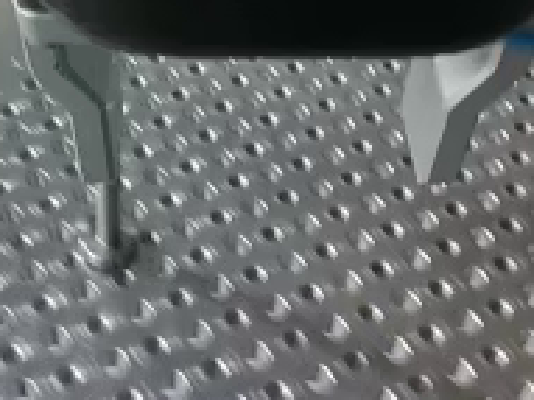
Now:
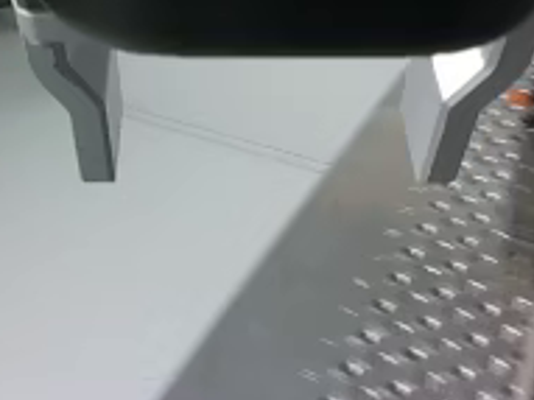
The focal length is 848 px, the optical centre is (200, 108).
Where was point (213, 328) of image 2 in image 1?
out of view
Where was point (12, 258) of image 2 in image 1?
out of view
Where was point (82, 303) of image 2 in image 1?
out of view
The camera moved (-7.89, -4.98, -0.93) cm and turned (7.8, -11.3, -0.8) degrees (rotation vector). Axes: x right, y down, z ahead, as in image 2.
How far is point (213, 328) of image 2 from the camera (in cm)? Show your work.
Same point in image 1: out of view, so can't triangulate
Depth by eye ≈ 37.6 cm
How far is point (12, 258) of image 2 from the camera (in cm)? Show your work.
Same point in image 1: out of view, so can't triangulate
Depth by eye ≈ 148.4 cm
